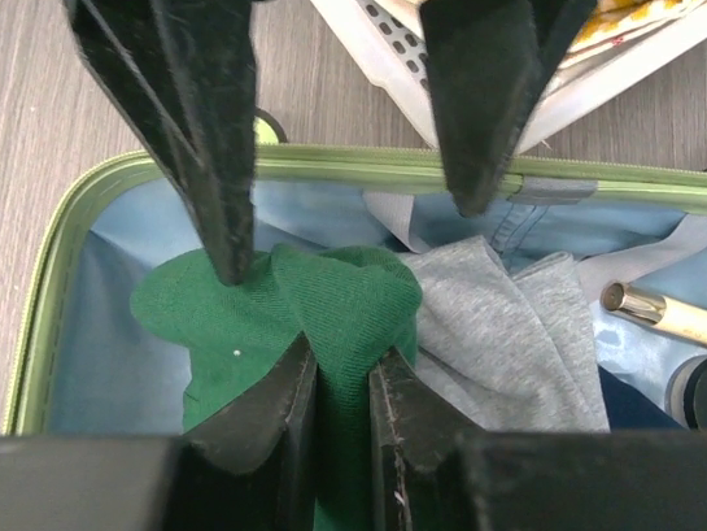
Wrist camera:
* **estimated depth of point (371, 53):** 0.26 m
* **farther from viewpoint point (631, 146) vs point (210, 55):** point (631, 146)
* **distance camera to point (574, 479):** 0.03 m
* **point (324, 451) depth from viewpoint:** 0.11 m
